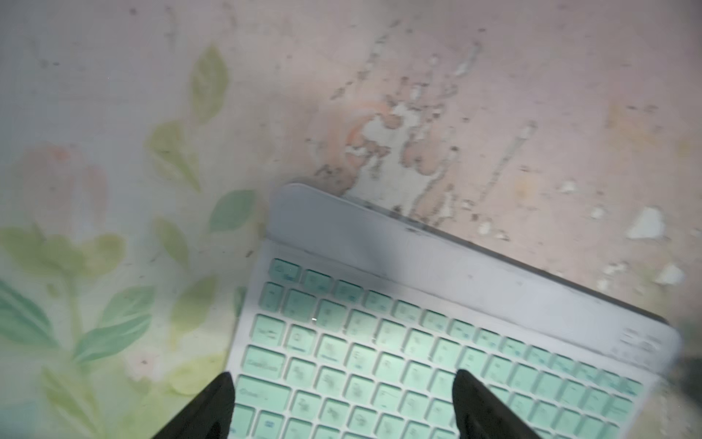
Q1. What distance is the spot at (532, 201) from the camera at in cm? A rough figure will do.
A1. 13 centimeters

Q2. Work out how far the spot at (95, 330) is from the spot at (549, 251). I need it in cm. A rough figure will do.
A2. 25 centimeters

Q3. How far do you reckon the spot at (532, 201) is from the spot at (485, 195) in cm? A rough figure will do.
A3. 3 centimeters

Q4. Ranking the spot at (583, 298) and the spot at (217, 184) by distance from the camera, which comes out farther?
A4. The spot at (583, 298)

Q5. Roughly how far is the spot at (583, 298) from the spot at (217, 184) in the actual scene in cm? A rough figure will do.
A5. 21 centimeters

Q6. Depth of the spot at (549, 251) from the viewer in cm? A rough figure will do.
A6. 14 centimeters

